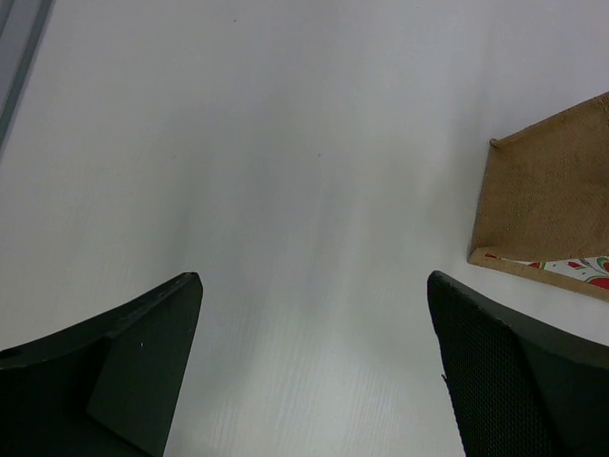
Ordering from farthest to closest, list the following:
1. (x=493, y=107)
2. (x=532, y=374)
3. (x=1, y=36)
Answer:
(x=493, y=107) → (x=1, y=36) → (x=532, y=374)

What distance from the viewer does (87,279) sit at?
13.04 inches

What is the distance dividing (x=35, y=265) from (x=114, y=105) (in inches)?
6.06

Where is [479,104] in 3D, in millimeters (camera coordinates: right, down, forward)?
(192, -136, 425)

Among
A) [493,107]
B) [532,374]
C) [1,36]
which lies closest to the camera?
[532,374]

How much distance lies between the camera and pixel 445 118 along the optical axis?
0.41 metres

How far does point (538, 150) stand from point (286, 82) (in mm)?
245

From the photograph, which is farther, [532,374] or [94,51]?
[94,51]

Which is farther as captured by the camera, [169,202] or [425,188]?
[425,188]

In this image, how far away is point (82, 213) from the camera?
1.104 ft

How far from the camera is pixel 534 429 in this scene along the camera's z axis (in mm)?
75

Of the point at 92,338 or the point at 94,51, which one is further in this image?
the point at 94,51

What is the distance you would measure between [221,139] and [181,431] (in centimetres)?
26.1

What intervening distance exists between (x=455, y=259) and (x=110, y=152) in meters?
0.35

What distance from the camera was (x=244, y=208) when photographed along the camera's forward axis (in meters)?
0.36

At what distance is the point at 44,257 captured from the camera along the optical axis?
1.072 feet

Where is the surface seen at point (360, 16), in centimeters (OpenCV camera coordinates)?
(5.9, -22.3, 40.9)

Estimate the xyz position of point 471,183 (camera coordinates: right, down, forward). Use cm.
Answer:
(17.7, -4.8, 41.2)

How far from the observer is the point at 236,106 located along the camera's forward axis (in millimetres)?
372

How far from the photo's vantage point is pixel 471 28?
1.423 feet

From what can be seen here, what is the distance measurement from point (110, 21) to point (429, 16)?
32.6cm

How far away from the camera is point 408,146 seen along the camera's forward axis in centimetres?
40.3

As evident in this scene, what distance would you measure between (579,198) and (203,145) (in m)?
0.32
